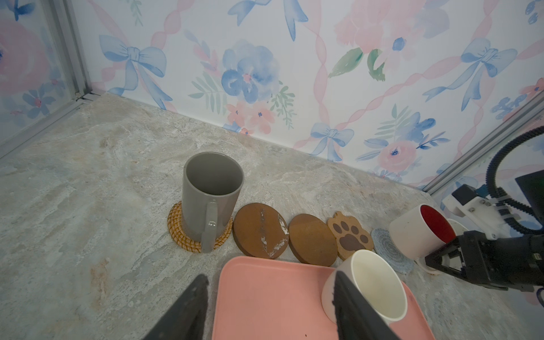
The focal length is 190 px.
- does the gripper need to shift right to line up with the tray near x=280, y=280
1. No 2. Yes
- 2.
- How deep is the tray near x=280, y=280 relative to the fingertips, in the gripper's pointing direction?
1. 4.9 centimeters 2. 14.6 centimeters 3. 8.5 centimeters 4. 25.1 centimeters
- 2.
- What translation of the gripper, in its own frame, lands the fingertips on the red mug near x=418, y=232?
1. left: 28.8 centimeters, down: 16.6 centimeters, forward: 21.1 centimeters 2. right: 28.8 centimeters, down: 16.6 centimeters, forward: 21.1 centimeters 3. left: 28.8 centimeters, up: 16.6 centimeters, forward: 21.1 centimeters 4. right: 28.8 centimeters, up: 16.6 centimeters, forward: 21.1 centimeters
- 2.
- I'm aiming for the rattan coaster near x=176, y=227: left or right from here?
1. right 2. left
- 2.
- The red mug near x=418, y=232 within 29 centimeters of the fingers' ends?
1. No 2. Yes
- 1.
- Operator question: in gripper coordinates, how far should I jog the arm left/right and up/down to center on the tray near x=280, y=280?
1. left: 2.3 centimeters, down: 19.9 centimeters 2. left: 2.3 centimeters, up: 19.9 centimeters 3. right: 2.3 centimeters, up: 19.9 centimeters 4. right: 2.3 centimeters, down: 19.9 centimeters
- 4.
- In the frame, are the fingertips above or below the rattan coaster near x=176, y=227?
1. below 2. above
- 1.
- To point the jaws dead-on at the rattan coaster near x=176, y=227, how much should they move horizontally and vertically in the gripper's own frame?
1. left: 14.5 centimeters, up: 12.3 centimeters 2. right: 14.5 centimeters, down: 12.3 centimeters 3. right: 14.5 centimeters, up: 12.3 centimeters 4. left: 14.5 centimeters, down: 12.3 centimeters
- 4.
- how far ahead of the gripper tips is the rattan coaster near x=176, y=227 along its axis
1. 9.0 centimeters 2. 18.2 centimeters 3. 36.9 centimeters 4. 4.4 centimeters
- 2.
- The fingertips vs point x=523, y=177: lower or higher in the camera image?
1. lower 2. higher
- 1.
